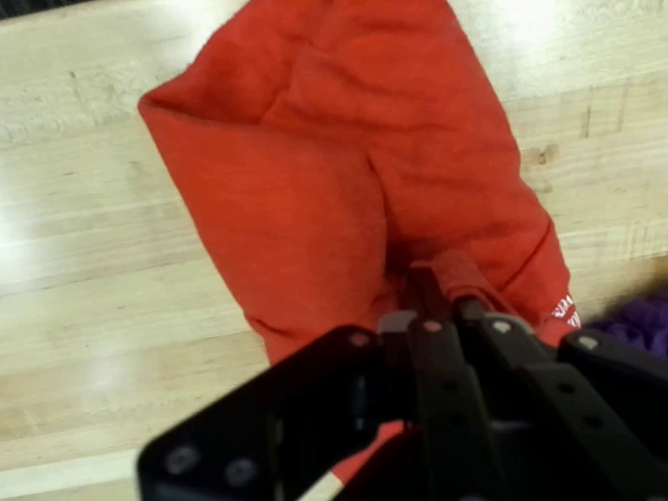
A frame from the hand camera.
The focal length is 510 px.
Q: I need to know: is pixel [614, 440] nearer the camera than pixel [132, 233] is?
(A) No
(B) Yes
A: (B) Yes
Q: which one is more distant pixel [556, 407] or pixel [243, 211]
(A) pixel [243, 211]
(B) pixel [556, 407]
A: (A) pixel [243, 211]
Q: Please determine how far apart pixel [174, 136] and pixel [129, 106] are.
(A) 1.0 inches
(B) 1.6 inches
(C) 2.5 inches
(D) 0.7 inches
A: (C) 2.5 inches
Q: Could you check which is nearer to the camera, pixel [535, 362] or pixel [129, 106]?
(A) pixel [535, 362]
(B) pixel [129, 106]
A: (A) pixel [535, 362]
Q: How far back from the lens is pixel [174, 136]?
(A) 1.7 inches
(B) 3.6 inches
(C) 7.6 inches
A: (C) 7.6 inches
